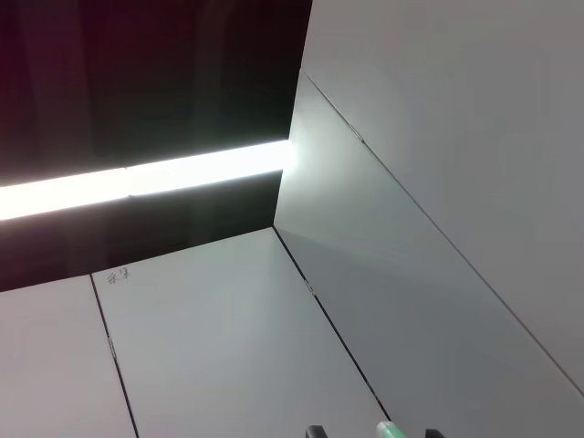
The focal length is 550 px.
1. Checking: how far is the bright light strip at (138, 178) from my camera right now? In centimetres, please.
The bright light strip at (138, 178) has a depth from the camera of 202.6 cm.
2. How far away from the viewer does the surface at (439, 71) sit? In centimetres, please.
The depth of the surface at (439, 71) is 71.0 cm.
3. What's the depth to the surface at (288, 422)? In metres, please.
In camera coordinates, the surface at (288, 422) has a depth of 0.967 m.
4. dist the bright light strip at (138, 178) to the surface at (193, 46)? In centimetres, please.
The direct distance between the bright light strip at (138, 178) and the surface at (193, 46) works out to 52.9 cm.
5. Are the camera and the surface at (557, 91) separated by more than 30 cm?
Yes.
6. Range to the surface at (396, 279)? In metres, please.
The surface at (396, 279) is at a depth of 0.887 m.
